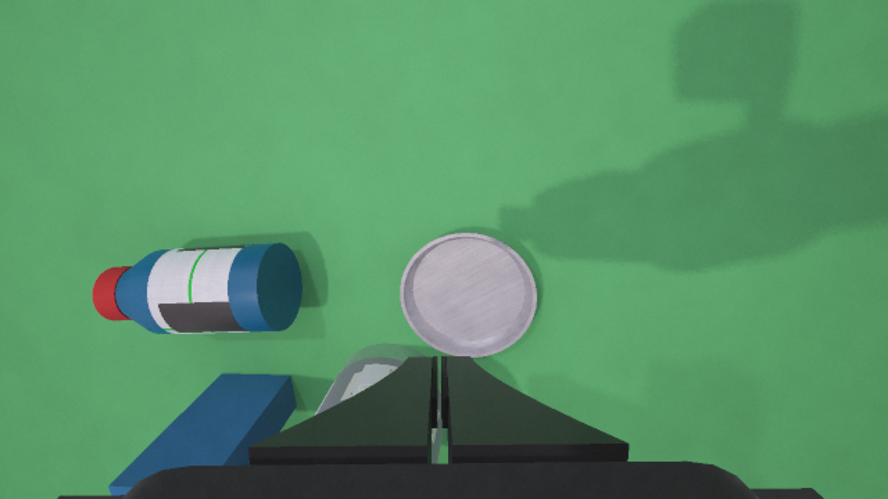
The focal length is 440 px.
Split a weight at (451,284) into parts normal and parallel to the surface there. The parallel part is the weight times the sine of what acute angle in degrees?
0

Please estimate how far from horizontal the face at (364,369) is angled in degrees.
90

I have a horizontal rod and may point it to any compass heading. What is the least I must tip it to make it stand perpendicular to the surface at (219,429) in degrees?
0

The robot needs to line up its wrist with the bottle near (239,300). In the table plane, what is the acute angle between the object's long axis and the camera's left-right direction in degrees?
6

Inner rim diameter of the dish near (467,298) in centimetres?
6.9

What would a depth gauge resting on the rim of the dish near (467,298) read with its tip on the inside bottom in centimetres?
0.9

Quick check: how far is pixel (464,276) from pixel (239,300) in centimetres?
11.3

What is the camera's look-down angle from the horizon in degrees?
70

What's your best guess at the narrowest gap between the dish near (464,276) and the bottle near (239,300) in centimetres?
5.9

